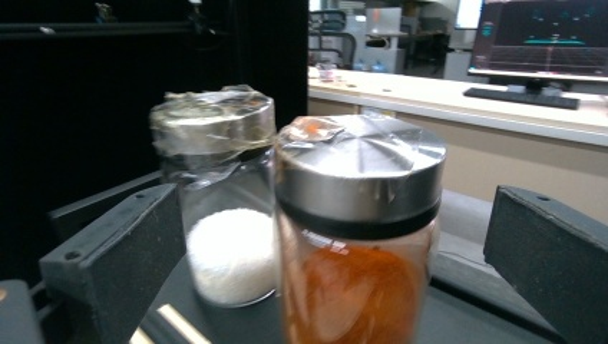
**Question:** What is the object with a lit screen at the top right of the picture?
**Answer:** A computer monitor

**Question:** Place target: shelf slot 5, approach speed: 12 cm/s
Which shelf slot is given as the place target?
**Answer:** Shelf slot 5

**Question:** Pixel (506, 131) and pixel (25, 208): which one is nearer to the camera?
**Answer:** pixel (25, 208)

**Question:** distance from camera to the monitor at (539, 35)?
**Answer:** 1.60m

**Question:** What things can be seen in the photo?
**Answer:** Two clear jars with metal lids, dark gripper jaws, a desk, a monitor, a keyboard and an office chair.

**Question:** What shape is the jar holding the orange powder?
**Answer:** A cylinder

